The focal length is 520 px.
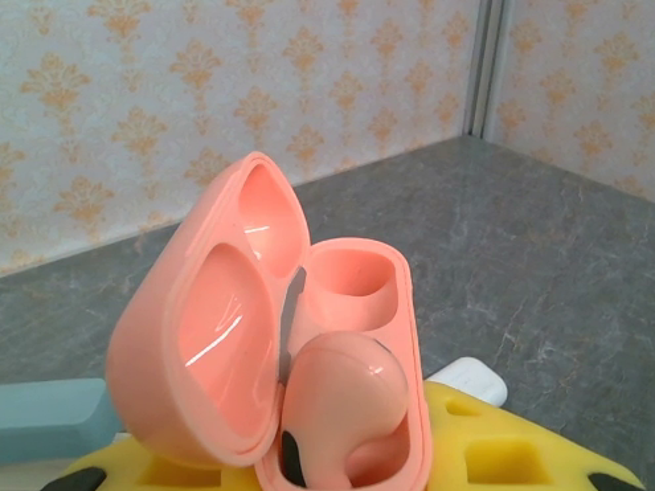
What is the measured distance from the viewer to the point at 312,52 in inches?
25.44

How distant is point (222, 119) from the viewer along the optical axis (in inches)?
24.01

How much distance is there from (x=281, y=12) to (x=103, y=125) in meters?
0.239

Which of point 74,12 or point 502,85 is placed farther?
point 502,85

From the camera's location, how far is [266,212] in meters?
0.094

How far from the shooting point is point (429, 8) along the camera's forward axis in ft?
2.401

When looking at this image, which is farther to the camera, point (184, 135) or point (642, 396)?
point (184, 135)

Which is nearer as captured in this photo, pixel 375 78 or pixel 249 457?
pixel 249 457

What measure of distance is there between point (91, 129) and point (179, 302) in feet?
1.751

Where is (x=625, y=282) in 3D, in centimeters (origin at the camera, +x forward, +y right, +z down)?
(49.8, 28.9, 3.6)

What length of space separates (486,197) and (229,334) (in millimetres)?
621

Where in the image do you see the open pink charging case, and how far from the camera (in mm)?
(218, 338), 69 mm

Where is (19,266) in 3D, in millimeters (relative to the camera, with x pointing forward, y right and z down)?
(538, -316, 21)

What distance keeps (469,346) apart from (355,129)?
41.2 cm

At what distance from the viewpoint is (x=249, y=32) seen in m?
0.583

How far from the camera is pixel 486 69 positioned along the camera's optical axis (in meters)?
0.823

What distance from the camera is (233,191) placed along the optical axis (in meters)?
0.078

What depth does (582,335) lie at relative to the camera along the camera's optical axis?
1.427 feet
